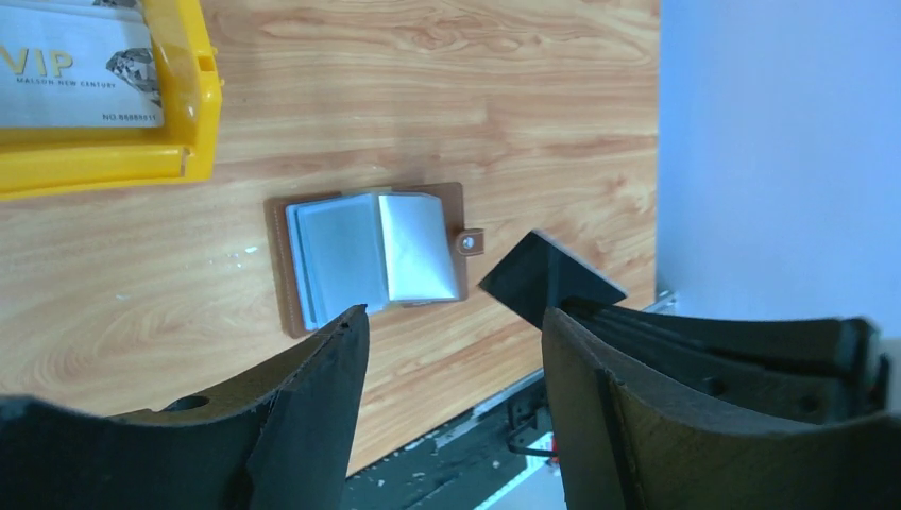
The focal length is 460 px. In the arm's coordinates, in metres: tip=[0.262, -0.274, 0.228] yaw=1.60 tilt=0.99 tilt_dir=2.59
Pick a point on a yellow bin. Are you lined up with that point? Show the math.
Yellow bin: at (54, 159)
Where the gripper would land if it went straight down: (249, 252)
Error right in the picture ≈ -0.098 m
Error up in the picture ≈ 0.054 m
Picture right, in the arm's axes = (cos(yaw), sin(yaw)) = (cos(1.60), sin(1.60)) = (-0.029, 1.000)
Picture up, in the arm's axes = (-sin(yaw), cos(yaw)) = (-1.000, -0.029)
Move = error right * picture right + error up * picture up = -0.098 * (-0.029, 1.000) + 0.054 * (-1.000, -0.029) = (-0.051, -0.100) m
New position = tip + move = (0.262, -0.274) + (-0.051, -0.100) = (0.211, -0.374) m
Length of the move = sqrt((-0.051)^2 + (-0.100)^2) = 0.112 m
Lined up (within 0.02 m)? 0.112 >= 0.02, so no
